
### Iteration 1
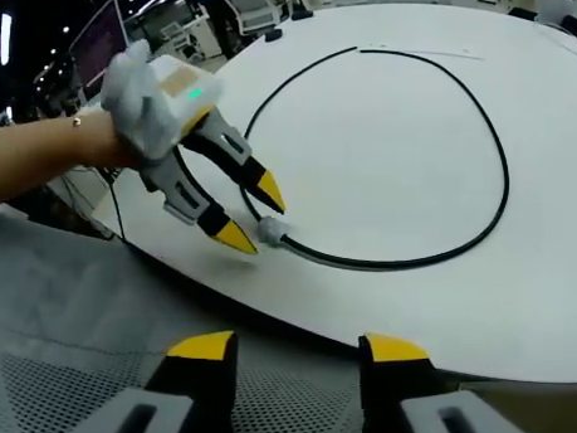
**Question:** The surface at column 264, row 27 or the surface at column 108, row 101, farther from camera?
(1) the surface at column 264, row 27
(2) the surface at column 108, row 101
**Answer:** (1)

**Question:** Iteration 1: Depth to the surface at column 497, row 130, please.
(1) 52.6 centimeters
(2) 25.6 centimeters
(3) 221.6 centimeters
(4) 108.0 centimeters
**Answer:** (2)

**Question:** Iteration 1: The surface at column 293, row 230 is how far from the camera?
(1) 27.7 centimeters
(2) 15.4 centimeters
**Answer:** (1)


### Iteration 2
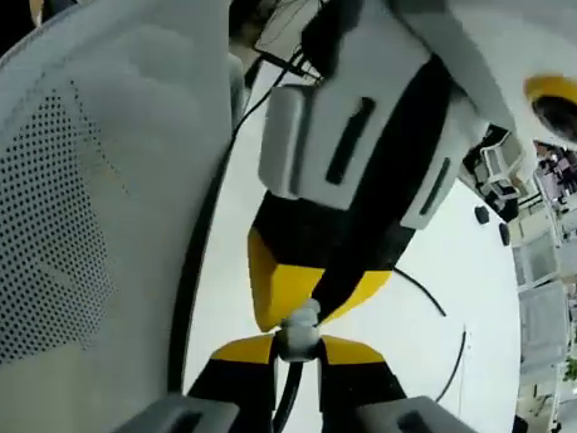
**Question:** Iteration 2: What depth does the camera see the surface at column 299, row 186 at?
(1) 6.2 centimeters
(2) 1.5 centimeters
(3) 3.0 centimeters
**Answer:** (1)

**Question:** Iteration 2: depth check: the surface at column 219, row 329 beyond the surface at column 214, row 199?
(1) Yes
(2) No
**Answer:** (2)


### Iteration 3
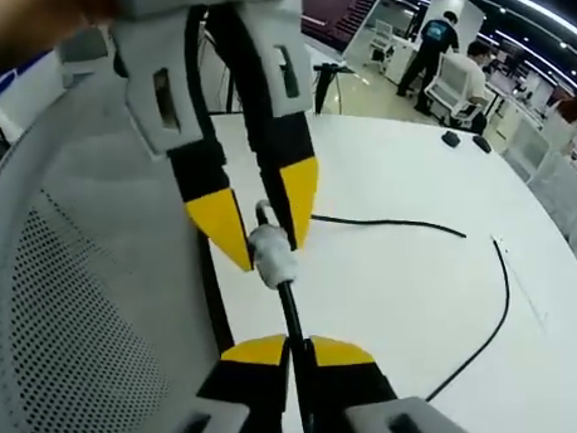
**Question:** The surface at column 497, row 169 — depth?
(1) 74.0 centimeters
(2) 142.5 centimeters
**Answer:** (1)

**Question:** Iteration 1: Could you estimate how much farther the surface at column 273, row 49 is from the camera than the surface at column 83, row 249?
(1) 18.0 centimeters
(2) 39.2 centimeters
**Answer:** (2)

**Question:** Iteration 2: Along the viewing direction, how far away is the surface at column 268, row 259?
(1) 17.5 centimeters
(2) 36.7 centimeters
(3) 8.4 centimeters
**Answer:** (3)


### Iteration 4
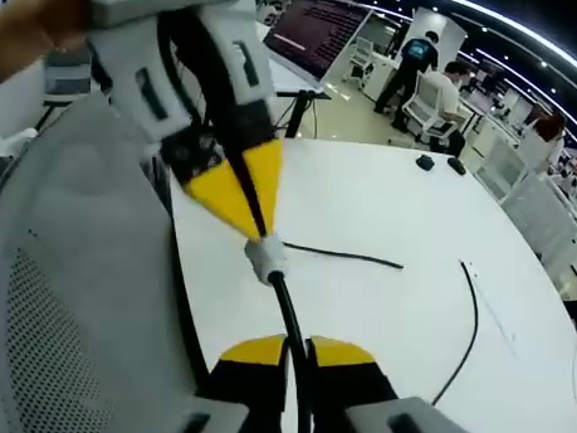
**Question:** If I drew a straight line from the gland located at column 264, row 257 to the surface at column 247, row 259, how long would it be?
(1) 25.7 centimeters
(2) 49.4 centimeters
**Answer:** (1)

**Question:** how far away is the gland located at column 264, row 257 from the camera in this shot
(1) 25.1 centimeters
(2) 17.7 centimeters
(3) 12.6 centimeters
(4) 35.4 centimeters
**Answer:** (3)

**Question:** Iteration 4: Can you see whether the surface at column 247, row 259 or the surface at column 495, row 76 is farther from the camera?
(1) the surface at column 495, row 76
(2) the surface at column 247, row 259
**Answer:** (1)

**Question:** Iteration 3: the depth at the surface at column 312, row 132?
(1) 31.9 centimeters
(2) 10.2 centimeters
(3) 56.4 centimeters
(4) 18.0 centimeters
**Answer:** (3)


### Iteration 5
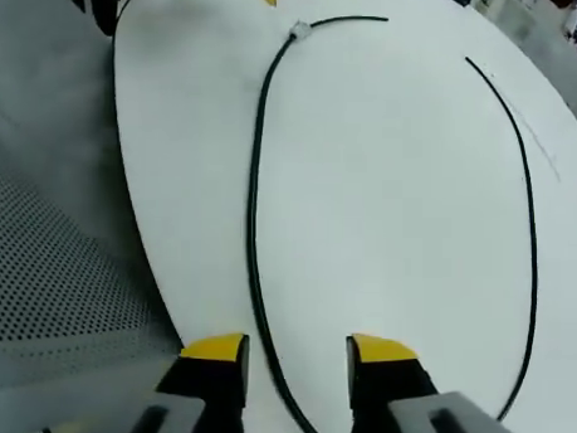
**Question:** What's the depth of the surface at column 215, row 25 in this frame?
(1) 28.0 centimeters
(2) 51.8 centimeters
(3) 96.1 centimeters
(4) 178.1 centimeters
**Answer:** (1)


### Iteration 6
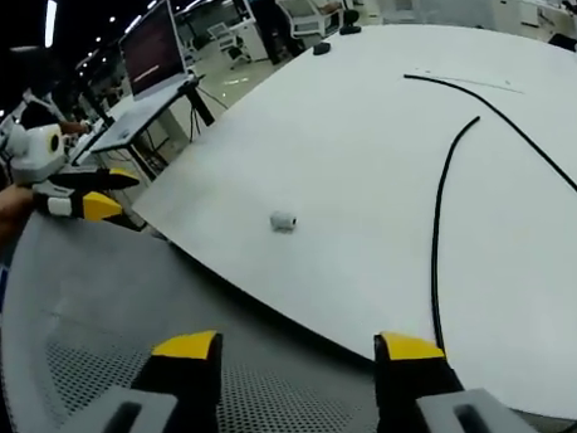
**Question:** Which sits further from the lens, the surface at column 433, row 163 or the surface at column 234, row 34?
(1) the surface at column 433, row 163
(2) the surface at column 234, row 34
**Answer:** (2)

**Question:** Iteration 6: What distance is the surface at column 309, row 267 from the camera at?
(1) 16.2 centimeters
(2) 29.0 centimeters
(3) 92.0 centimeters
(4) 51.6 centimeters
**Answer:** (2)

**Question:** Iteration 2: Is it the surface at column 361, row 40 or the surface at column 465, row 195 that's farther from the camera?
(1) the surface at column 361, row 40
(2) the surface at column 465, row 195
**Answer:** (2)

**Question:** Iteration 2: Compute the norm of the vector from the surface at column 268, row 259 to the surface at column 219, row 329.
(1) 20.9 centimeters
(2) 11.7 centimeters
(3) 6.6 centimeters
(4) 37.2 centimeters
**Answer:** (1)

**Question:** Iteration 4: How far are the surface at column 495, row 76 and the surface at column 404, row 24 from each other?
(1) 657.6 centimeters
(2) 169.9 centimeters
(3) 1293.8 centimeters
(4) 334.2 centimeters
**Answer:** (4)

